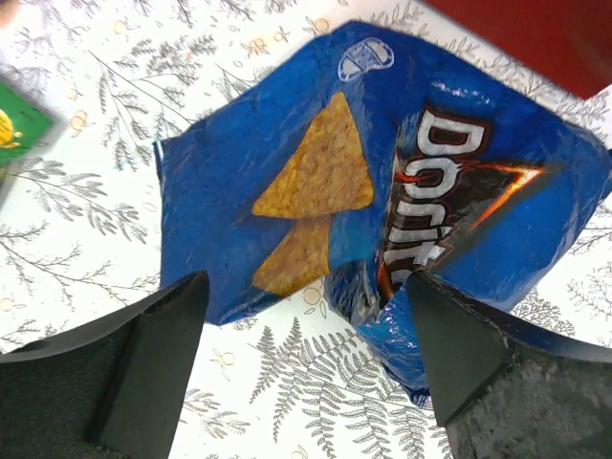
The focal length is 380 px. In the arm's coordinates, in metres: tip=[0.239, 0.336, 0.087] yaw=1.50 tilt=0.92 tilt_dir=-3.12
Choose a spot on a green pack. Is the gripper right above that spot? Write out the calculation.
Green pack: pixel (24, 123)
Going straight down, the gripper lands at: (326, 270)
Offset right in the picture ~ -0.189 m
Offset up in the picture ~ 0.093 m
Picture right, in the arm's axes = (cos(yaw), sin(yaw)) = (cos(1.50), sin(1.50)) = (0.071, 0.997)
Picture up, in the arm's axes = (-sin(yaw), cos(yaw)) = (-0.997, 0.071)
Move = offset right * picture right + offset up * picture up = -0.189 * (0.071, 0.997) + 0.093 * (-0.997, 0.071) = (-0.106, -0.182) m
New position = tip + move = (0.239, 0.336) + (-0.106, -0.182) = (0.133, 0.154) m
Distance to move = sqrt((-0.106)**2 + (-0.182)**2) = 0.211 m
Lined up (within 0.02 m)? 0.211 >= 0.02, so no
